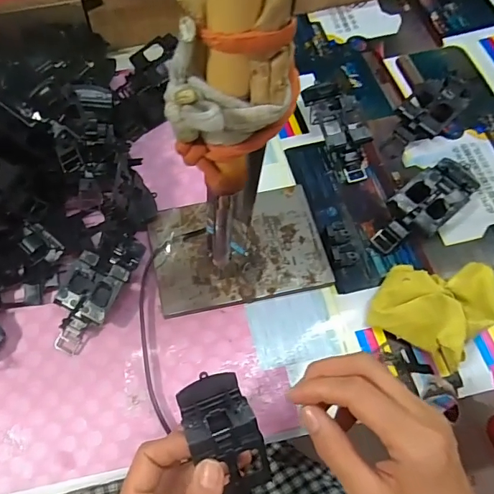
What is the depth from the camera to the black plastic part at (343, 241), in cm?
38.9
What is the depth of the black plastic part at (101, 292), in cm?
36.4
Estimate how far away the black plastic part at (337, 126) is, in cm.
42.3
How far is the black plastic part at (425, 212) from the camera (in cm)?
39.0
